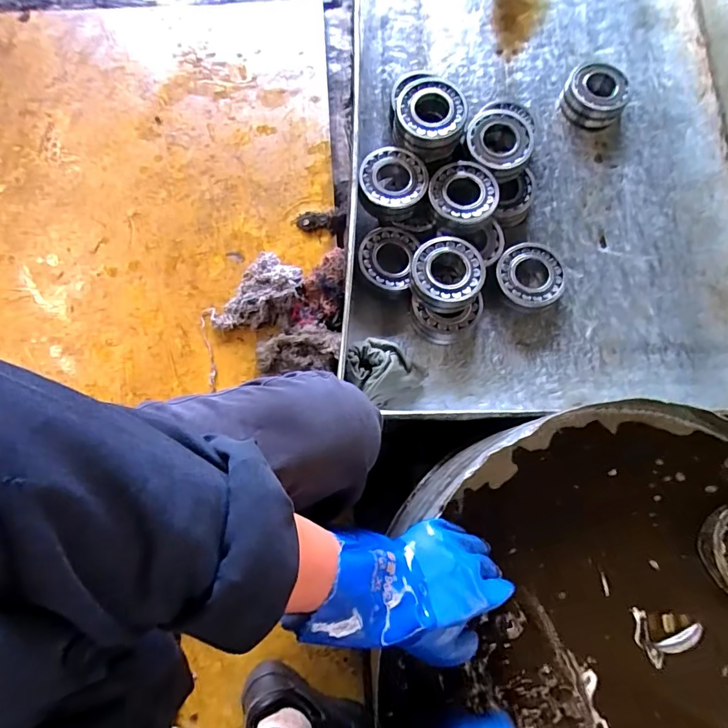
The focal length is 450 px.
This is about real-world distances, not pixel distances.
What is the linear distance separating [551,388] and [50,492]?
0.689 metres

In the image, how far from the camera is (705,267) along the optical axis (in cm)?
74.4

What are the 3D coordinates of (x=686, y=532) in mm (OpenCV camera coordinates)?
(367, 191, 511)

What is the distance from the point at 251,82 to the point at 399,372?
2.629 ft

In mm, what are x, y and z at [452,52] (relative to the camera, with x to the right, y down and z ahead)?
(165, -582, 840)

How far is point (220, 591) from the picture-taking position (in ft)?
0.759

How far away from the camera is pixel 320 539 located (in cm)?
32.9

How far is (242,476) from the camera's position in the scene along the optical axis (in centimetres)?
25.7

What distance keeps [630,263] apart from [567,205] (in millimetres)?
144

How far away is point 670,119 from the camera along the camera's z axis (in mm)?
796

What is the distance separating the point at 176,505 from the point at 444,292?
1.774ft

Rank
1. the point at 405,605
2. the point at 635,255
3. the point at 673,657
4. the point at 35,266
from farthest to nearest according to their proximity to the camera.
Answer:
the point at 35,266
the point at 635,255
the point at 673,657
the point at 405,605

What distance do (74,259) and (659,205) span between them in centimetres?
110.8

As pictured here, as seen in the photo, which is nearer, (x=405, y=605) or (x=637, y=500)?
(x=405, y=605)

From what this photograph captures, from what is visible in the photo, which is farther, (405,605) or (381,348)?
(381,348)

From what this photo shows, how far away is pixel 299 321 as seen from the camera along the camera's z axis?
840 mm

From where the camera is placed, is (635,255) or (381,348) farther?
(635,255)

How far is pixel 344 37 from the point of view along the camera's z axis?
102.1 cm

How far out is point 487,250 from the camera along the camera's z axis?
2.408 feet

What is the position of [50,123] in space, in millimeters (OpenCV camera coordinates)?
(-723, -553, 1037)

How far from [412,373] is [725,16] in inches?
31.78

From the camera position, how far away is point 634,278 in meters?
0.751

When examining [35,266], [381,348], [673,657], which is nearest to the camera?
[673,657]
